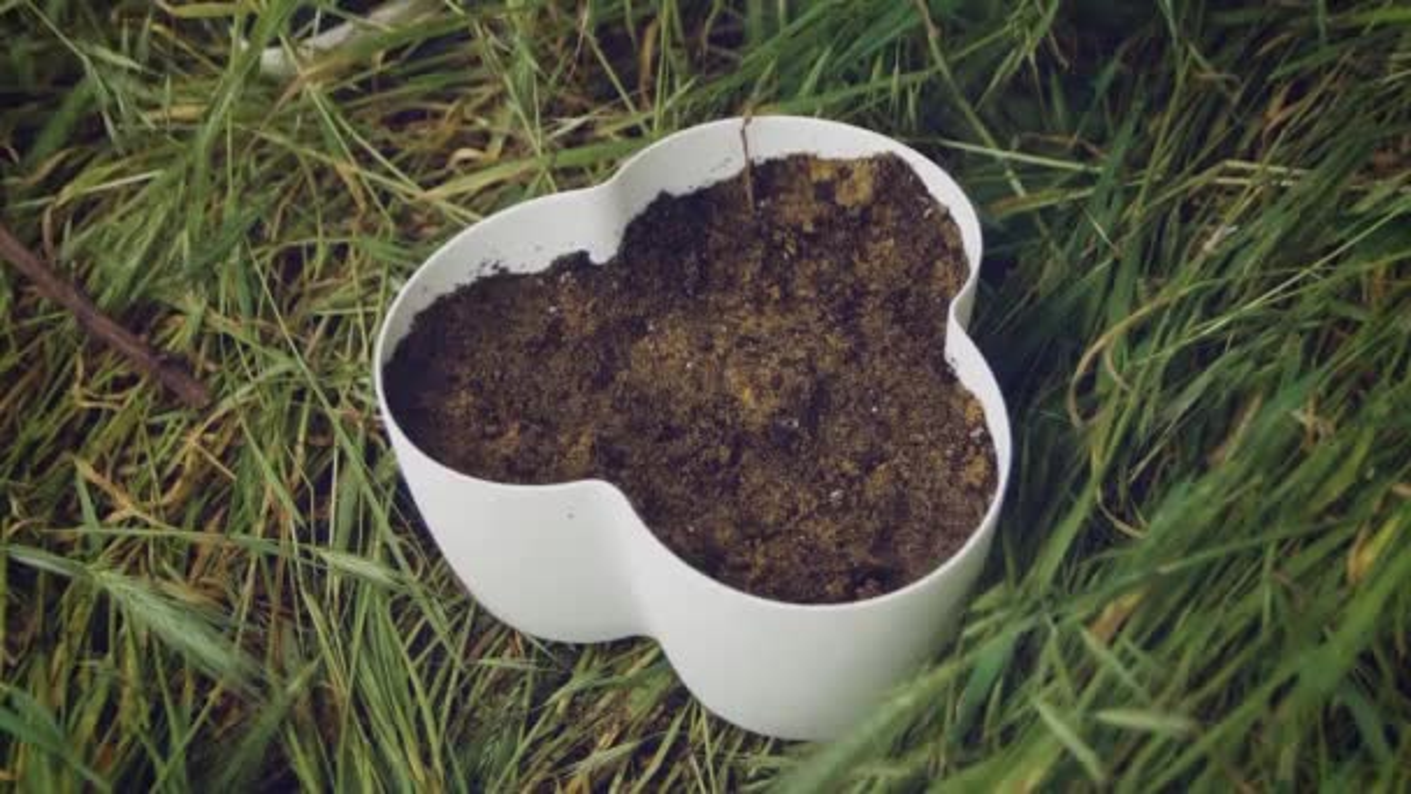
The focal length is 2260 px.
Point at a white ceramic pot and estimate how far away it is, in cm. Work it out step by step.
Position in the image: (597, 525)
Edges: (555, 196), (801, 734)
Size in pixels = sqrt((801 - 555)^2 + (734 - 196)^2) = 592 px
Physical size: about 17.3 cm
Distance from the camera = focal length * physical size / size in pixels = 2260 * 17.3 / 592 = 66.0 cm
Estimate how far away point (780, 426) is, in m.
0.682
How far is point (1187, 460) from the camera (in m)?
0.684
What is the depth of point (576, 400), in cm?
69.2
